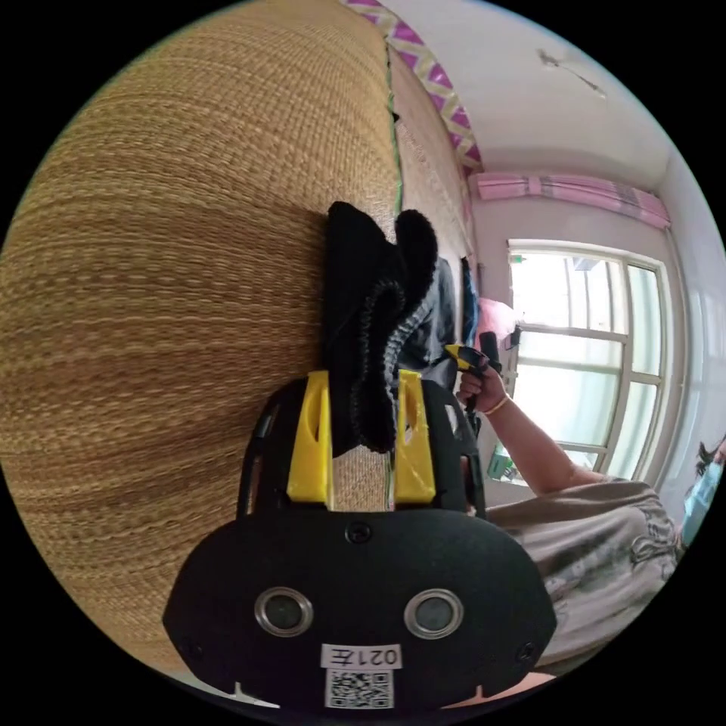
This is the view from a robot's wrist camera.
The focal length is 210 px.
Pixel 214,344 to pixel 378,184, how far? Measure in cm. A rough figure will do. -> Straight line: 41 cm.
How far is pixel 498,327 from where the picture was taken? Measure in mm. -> Its depth is about 1552 mm.
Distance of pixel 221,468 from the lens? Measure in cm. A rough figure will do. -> The camera is 16 cm from pixel 221,468.
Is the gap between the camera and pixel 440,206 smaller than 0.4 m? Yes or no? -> no
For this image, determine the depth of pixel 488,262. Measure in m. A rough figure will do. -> It's 2.17 m away.
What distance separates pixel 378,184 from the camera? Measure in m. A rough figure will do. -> Looks like 0.32 m.
